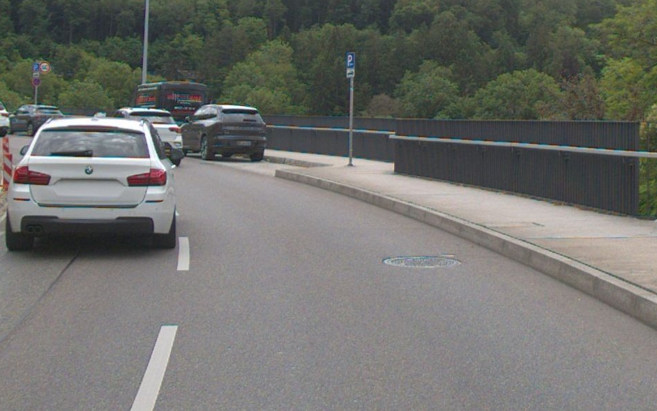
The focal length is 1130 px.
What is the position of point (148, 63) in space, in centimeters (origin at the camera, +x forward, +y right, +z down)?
(5662, -897, -678)

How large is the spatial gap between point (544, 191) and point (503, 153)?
7.17ft

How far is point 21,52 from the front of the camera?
6020 cm

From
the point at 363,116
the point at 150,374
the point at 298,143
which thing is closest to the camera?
the point at 150,374

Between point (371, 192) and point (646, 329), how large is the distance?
12.4 m

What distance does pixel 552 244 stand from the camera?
1214 centimetres

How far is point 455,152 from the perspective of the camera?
24185 millimetres

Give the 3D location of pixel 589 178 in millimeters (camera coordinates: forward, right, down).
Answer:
(17314, 4059, -384)

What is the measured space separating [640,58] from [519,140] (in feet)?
23.9

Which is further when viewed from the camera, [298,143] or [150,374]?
[298,143]

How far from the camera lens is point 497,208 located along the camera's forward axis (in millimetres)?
16898

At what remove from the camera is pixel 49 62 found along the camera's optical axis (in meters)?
60.4

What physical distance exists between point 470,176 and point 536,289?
1307cm

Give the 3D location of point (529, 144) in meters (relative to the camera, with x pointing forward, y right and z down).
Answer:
(19.64, 3.55, -1.03)

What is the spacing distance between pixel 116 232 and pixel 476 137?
12462 mm

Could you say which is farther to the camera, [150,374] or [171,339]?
[171,339]

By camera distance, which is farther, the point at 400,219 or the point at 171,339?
the point at 400,219

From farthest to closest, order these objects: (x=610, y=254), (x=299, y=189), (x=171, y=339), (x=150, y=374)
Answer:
(x=299, y=189)
(x=610, y=254)
(x=171, y=339)
(x=150, y=374)

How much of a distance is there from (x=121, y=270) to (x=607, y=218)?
22.9ft

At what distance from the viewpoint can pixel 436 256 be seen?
41.6 feet

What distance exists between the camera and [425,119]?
30.0 metres

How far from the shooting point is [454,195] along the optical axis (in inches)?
780

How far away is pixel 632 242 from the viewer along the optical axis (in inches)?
483
